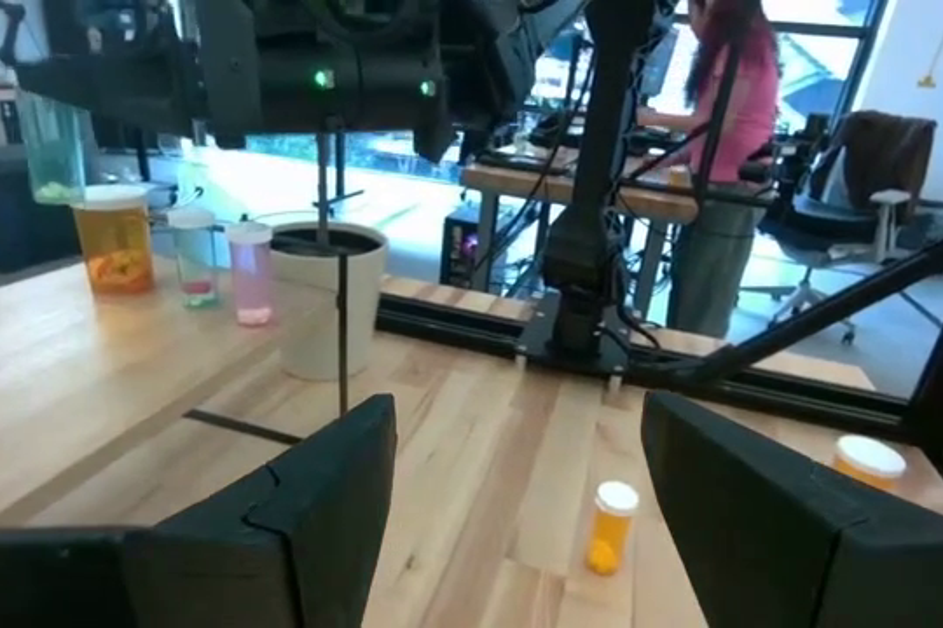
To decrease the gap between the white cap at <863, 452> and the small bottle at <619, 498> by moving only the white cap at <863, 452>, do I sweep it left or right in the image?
left
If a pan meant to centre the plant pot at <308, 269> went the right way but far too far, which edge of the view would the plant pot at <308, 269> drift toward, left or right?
right
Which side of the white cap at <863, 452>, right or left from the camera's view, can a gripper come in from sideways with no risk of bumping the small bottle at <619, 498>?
right
